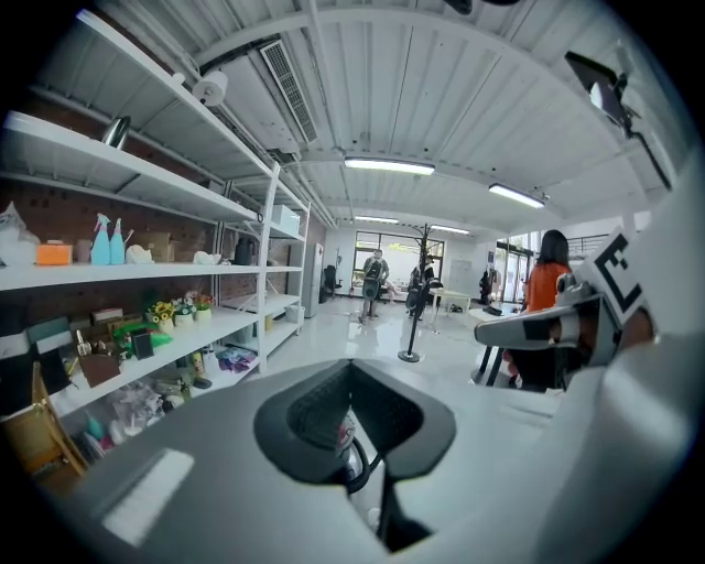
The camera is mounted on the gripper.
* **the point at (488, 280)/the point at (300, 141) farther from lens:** The point at (488, 280).
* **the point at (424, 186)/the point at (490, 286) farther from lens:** The point at (490, 286).
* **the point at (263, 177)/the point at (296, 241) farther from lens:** The point at (296, 241).
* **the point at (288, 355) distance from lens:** 1.79 meters.
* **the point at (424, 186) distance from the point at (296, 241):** 2.82 meters.
